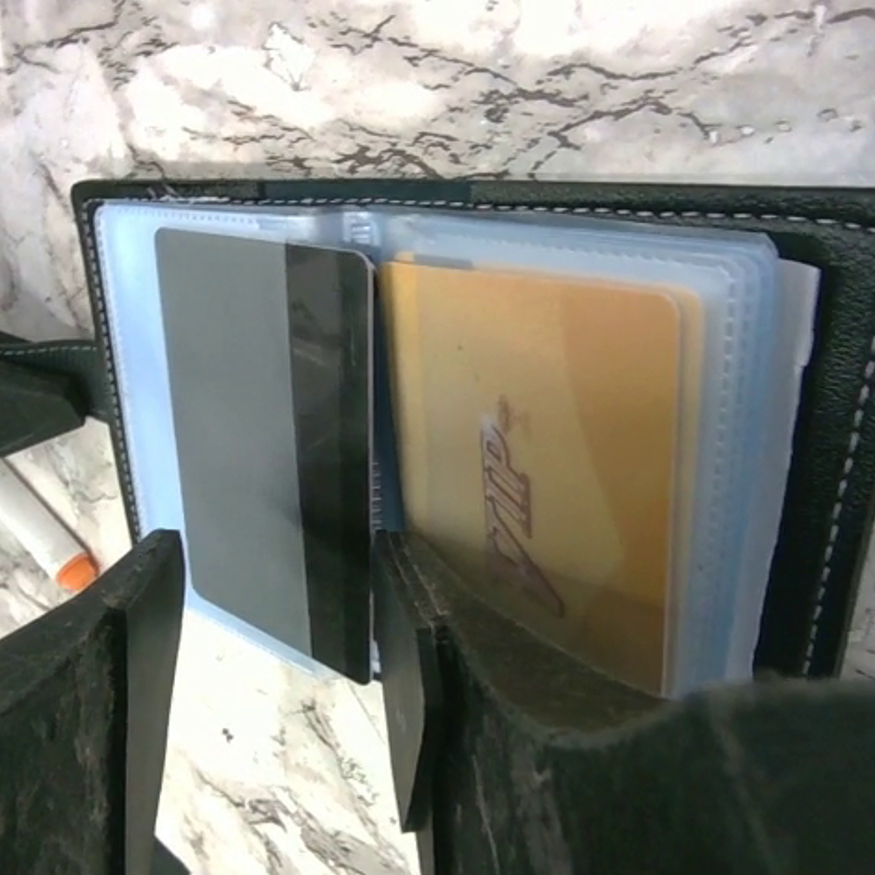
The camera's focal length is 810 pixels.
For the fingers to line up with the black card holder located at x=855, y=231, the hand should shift 67 millimeters right.
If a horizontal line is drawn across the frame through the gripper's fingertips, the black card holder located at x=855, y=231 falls above it.
